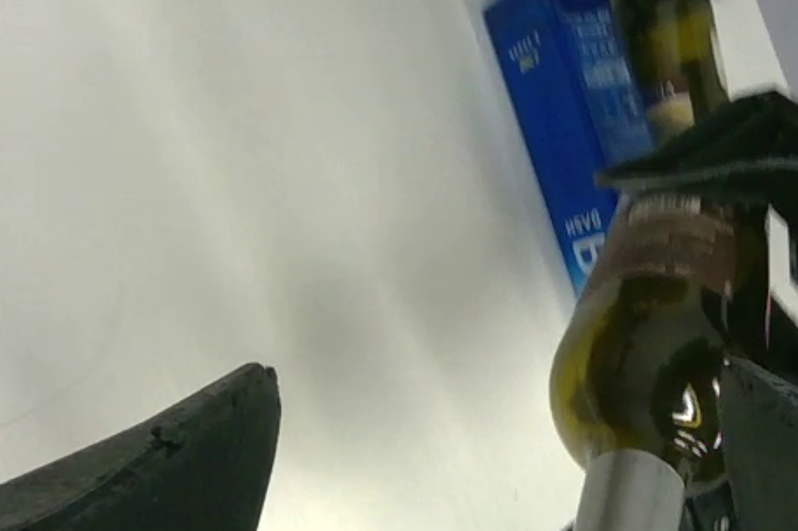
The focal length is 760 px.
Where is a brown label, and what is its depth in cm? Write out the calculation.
Position in the image: (671, 234)
Opposite edges: (605, 244), (736, 245)
Apparent size = sqrt((736 - 605)^2 + (245 - 244)^2) = 131 px
Actual size ≈ 4.8 cm
Depth = focal length * actual size / apparent size = 760 * 4.8 / 131 = 27.8 cm
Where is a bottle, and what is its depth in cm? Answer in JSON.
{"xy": [671, 304], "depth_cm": 24.9}
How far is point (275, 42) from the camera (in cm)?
39.8
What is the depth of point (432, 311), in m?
0.43
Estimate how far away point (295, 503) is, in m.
0.36
